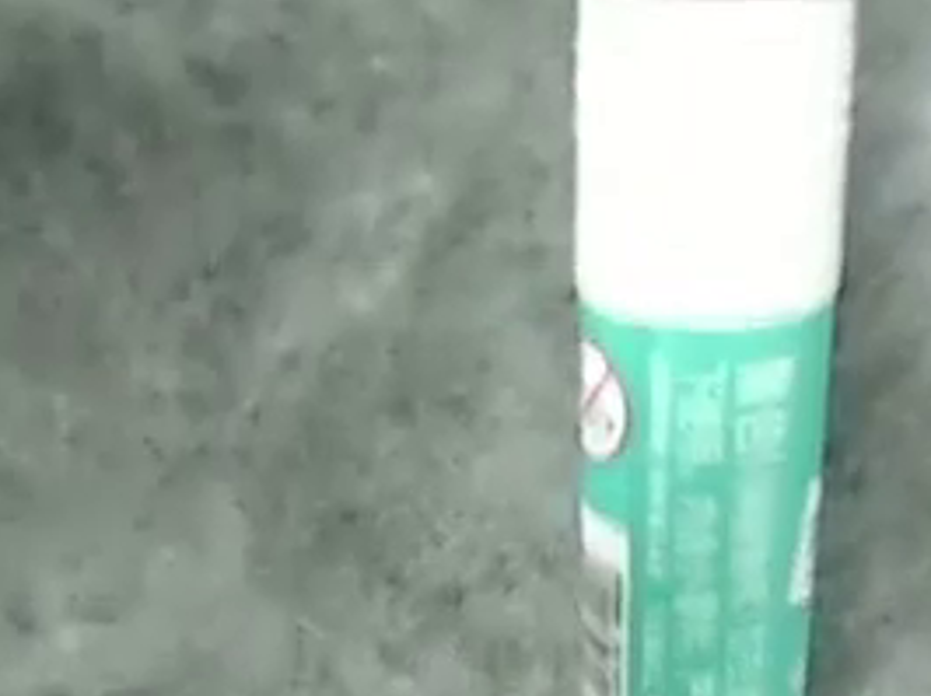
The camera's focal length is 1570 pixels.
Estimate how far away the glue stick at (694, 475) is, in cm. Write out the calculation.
Real span ≈ 2.0 cm
Edges: (582, 475), (824, 475)
Span in pixels = 824 − 582 = 242 px
Distance = focal length × real span / span in pixels = 1570 × 2.0 / 242 = 13.0 cm
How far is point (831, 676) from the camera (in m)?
0.15
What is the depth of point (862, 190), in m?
0.13
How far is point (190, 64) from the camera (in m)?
0.13
